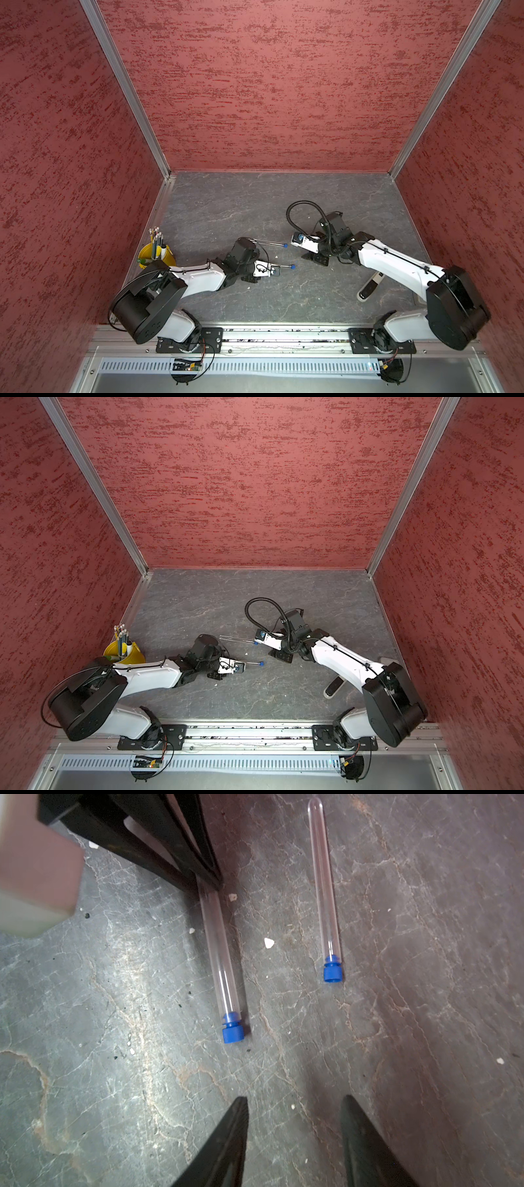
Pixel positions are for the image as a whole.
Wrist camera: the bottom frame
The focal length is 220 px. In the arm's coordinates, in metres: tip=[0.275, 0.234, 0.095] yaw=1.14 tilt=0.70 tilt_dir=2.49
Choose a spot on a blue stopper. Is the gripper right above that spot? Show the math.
Blue stopper: at (332, 972)
Where the gripper would land: (274, 1079)
Offset right in the image ~ 0.044 m
Offset up in the image ~ 0.080 m
Image right, in the arm's axes = (cos(yaw), sin(yaw)) = (cos(1.14), sin(1.14)) = (0.418, 0.909)
Image up, in the arm's axes = (-sin(yaw), cos(yaw)) = (-0.909, 0.418)
Move = offset right * image right + offset up * image up = 0.044 * (0.418, 0.909) + 0.080 * (-0.909, 0.418) = (-0.054, 0.073) m
Goal = tip + move = (0.275, 0.234) + (-0.054, 0.073) = (0.221, 0.307) m
Length of the move = sqrt((-0.054)**2 + 0.073**2) = 0.091 m
Lined up (within 0.02 m)? 0.091 >= 0.02, so no
